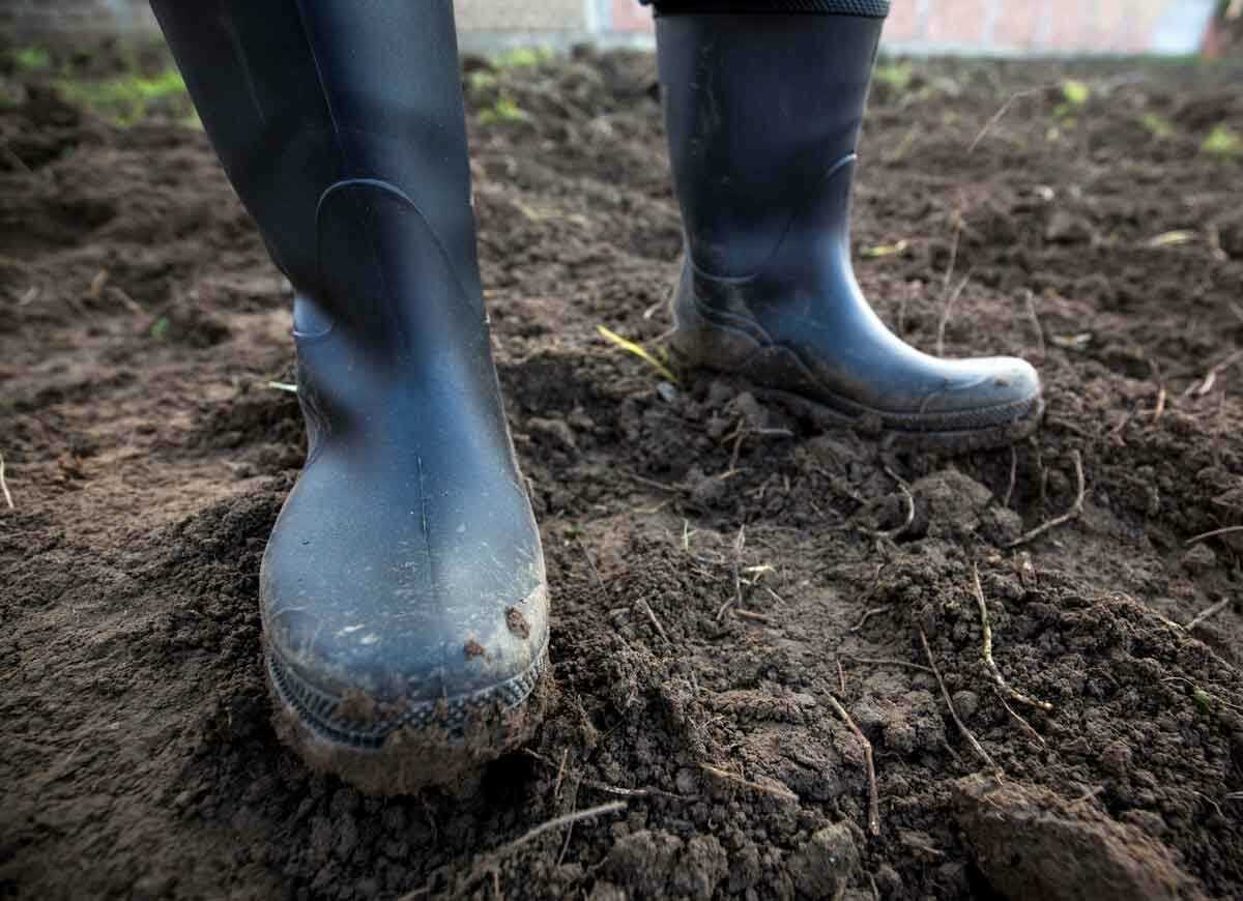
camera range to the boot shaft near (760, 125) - 62.6 cm
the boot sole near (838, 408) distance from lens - 69.9 cm
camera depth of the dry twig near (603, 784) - 45.2 cm
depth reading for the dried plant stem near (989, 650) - 52.4 cm
